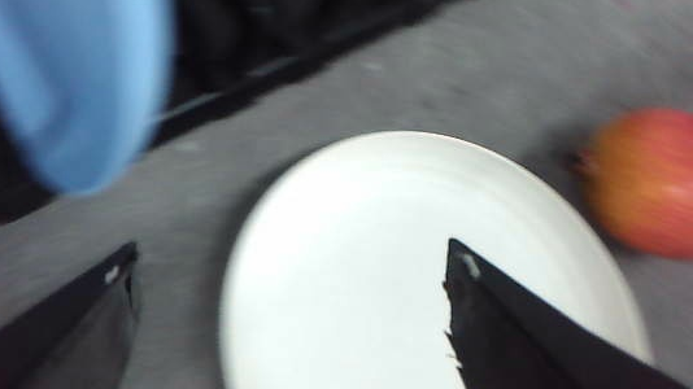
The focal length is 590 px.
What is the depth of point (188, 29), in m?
0.33
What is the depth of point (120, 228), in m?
0.31
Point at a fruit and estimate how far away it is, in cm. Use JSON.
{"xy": [636, 164], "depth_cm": 30.1}
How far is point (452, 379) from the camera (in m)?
0.29
